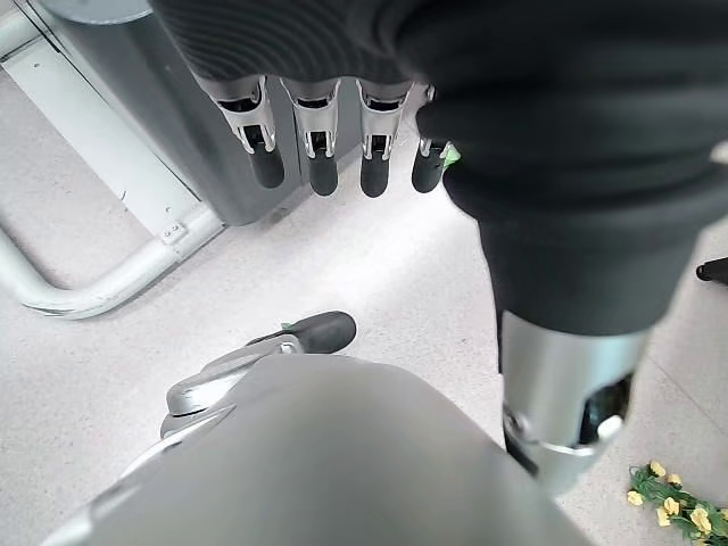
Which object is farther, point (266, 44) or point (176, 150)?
point (176, 150)

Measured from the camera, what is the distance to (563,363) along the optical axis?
69 mm

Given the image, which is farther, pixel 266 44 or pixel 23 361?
pixel 23 361

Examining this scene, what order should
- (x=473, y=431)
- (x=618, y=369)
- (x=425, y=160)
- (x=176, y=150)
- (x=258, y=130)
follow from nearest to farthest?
(x=618, y=369) < (x=473, y=431) < (x=258, y=130) < (x=425, y=160) < (x=176, y=150)

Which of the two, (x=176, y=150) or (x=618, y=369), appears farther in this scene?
(x=176, y=150)

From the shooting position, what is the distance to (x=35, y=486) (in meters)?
0.46

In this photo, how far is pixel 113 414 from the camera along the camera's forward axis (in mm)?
492

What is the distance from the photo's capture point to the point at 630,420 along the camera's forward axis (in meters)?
0.57

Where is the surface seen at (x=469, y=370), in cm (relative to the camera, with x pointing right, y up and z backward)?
(15.5, -12.2, -56.7)

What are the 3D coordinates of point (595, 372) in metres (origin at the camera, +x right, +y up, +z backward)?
(0.043, -0.015, -0.068)

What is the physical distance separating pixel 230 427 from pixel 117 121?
26.07 inches

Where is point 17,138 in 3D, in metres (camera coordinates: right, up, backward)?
(-0.551, 0.242, -0.546)

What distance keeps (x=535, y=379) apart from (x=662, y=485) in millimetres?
680

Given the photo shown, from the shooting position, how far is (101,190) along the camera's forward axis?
0.55 meters

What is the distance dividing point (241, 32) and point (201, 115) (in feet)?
0.90

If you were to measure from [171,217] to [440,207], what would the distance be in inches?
17.17

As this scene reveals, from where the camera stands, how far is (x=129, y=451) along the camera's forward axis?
1.598 feet

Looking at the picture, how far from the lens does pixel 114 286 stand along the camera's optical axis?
49.1 centimetres

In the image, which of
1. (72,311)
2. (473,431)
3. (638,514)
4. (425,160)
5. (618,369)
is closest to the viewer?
(618,369)

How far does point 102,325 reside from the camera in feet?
1.68

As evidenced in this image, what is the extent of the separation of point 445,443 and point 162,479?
81mm

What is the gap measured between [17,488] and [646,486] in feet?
2.92

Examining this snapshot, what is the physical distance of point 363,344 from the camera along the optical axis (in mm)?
557
